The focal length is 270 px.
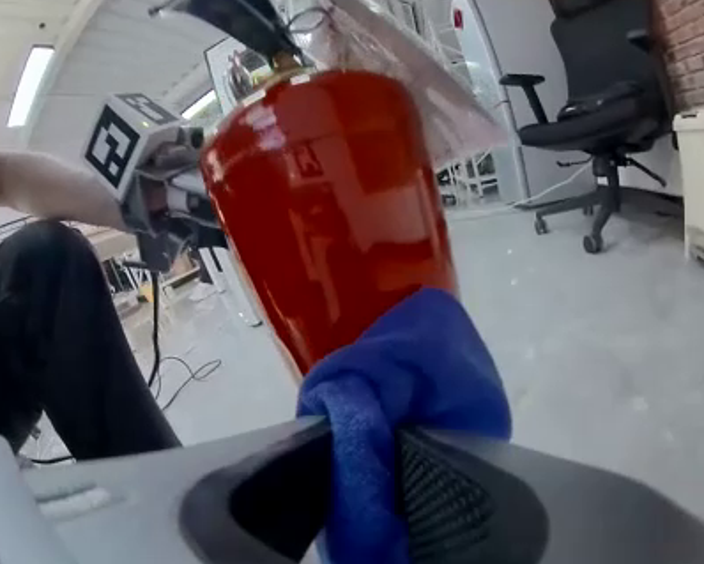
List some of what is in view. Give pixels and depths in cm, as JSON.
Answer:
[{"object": "cloth", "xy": [404, 382], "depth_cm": 9.8}]

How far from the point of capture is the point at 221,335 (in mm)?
1148

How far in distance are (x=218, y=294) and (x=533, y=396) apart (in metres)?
2.29

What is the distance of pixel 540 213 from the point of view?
0.99 metres

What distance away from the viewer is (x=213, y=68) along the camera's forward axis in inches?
37.05

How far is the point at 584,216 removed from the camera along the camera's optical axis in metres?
1.02

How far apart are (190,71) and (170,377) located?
13.675 ft

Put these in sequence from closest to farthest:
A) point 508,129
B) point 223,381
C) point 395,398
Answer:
1. point 395,398
2. point 223,381
3. point 508,129

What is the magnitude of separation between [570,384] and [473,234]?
113.9 cm

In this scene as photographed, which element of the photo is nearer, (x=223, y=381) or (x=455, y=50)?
(x=223, y=381)

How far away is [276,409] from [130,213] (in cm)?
49.7

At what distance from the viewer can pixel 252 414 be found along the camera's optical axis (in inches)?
22.06

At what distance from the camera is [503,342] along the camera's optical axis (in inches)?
19.61

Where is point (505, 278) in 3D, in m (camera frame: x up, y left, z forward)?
(0.013, -0.473, 0.753)

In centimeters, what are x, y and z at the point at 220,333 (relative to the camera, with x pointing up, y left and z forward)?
(-23.6, 61.5, 117.2)

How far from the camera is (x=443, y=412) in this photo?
0.319 ft

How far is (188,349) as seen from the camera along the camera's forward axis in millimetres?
1115

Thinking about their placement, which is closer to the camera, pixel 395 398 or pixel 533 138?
pixel 395 398
